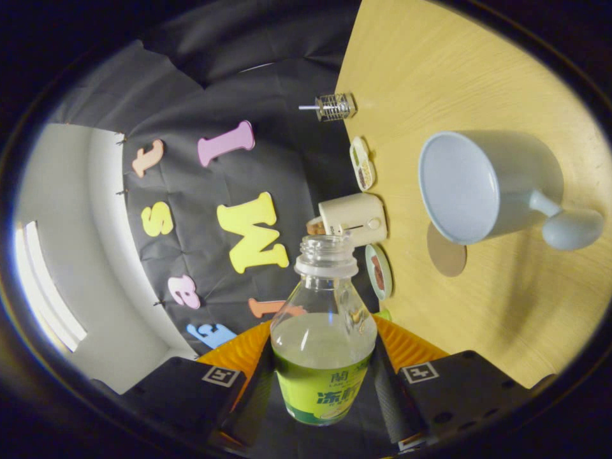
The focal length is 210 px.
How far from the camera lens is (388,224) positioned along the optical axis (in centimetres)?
50.2

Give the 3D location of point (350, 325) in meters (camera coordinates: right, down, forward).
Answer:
(0.022, 0.057, 0.094)

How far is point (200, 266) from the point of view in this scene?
2.995 ft

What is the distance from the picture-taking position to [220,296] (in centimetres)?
93.7

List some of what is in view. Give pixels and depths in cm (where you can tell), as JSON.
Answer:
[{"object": "wooden table", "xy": [484, 331]}, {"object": "clear plastic bottle", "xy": [323, 331]}, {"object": "pale blue-grey cup", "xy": [487, 186], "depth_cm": 6.9}, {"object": "small glass jar", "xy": [334, 106]}, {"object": "cream toaster", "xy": [356, 220], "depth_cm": 48.1}, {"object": "round brown coaster", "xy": [446, 252]}]

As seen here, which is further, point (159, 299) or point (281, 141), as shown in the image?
point (159, 299)

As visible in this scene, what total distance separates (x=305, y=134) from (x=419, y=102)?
577 millimetres

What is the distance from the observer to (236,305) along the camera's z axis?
93.8 centimetres

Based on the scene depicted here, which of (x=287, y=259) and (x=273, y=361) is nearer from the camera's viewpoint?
(x=273, y=361)

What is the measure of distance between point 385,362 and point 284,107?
0.93 metres

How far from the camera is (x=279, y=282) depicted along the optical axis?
0.88 meters

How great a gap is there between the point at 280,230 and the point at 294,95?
672 mm

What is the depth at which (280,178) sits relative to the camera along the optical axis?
30.97 inches

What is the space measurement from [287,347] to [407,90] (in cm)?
41.8

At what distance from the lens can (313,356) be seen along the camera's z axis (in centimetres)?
8.5

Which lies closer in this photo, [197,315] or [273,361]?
[273,361]

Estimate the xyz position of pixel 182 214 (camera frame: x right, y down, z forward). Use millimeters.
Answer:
(-606, -86, 872)

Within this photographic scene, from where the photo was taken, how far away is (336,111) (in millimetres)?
507
